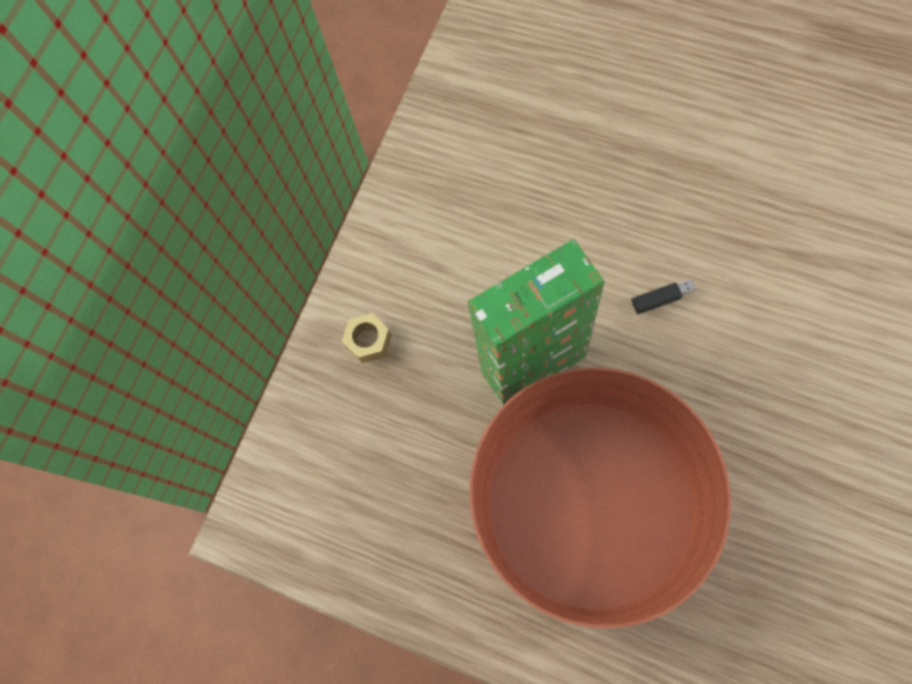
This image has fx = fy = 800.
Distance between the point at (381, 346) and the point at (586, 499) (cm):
19.0
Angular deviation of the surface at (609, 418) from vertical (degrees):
90
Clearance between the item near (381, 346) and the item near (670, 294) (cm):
18.9
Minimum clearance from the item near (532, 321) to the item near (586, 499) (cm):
1.0
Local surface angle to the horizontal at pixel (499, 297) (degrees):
0
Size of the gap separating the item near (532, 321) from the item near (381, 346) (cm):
7.6
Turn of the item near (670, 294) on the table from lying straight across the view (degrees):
19
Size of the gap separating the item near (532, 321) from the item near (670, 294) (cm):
5.2
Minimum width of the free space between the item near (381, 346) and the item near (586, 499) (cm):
11.1
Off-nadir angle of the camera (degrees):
18
